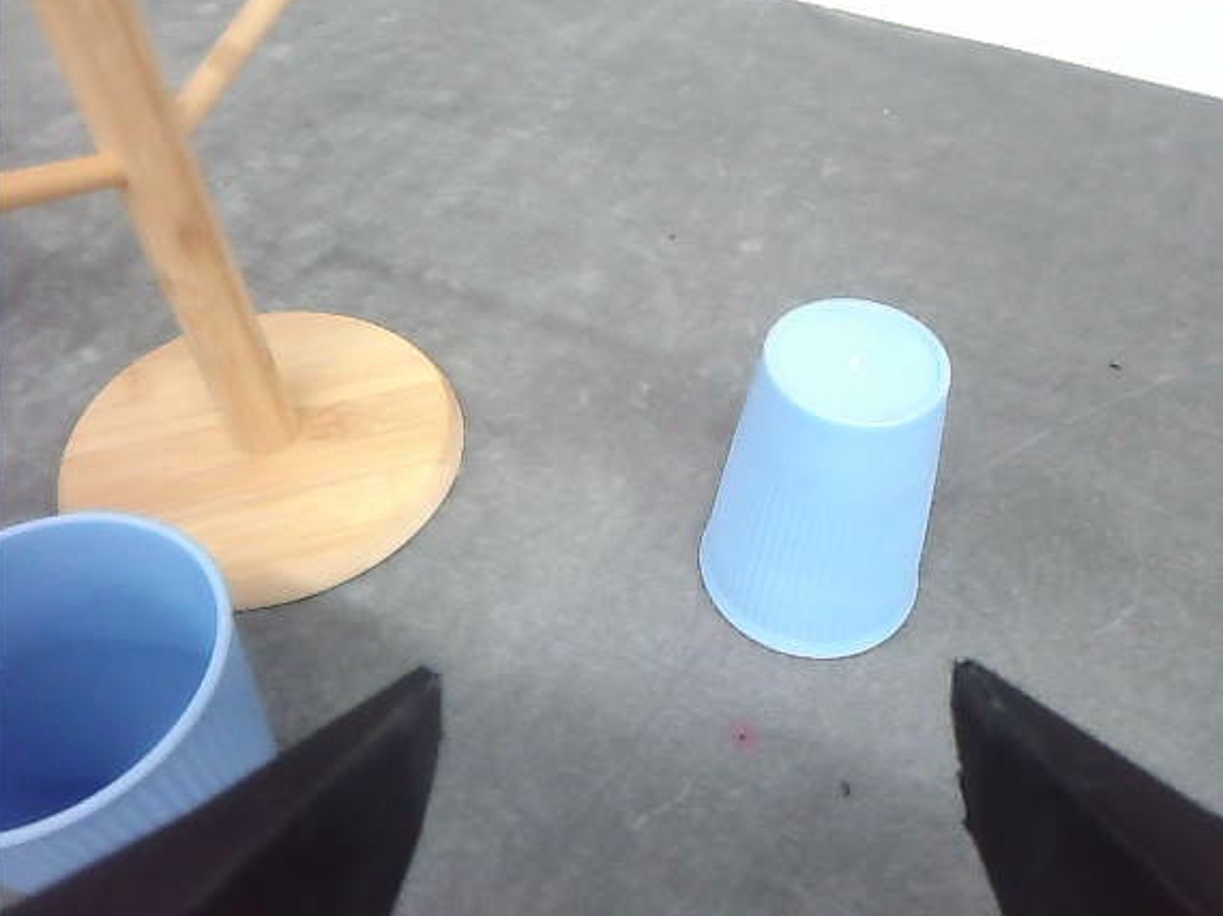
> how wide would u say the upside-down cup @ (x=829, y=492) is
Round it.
7 cm
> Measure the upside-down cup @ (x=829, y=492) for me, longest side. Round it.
13 cm
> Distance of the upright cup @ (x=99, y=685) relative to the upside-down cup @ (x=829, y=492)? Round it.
21 cm
